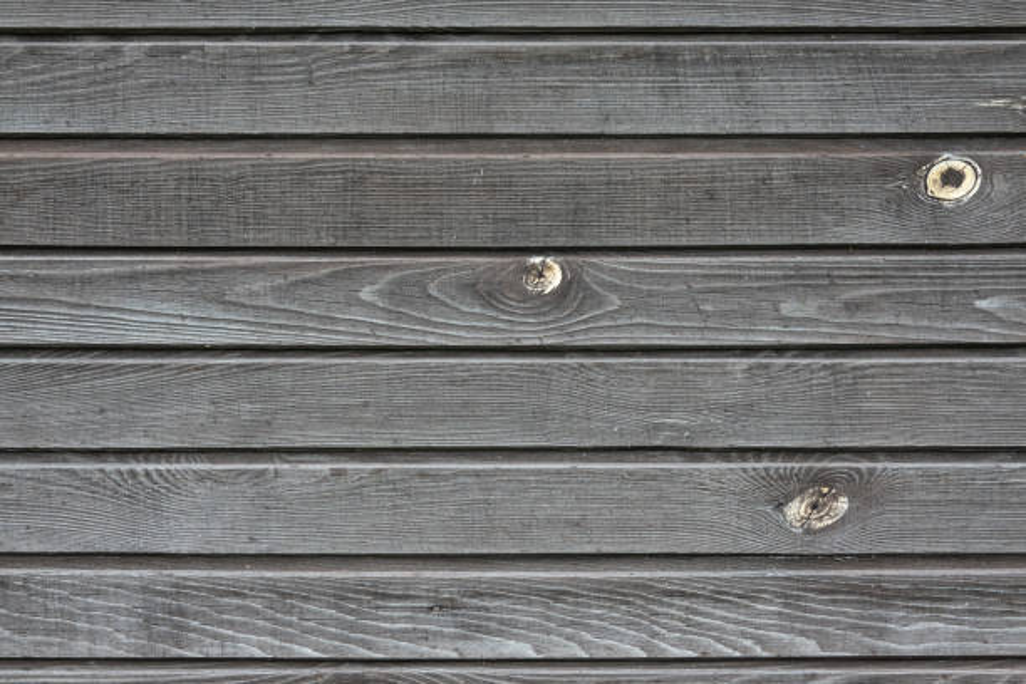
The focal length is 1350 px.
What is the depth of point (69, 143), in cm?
109.0
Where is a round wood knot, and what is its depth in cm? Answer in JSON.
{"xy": [815, 508], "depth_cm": 111.7}
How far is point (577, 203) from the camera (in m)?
1.094
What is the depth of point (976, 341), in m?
1.100
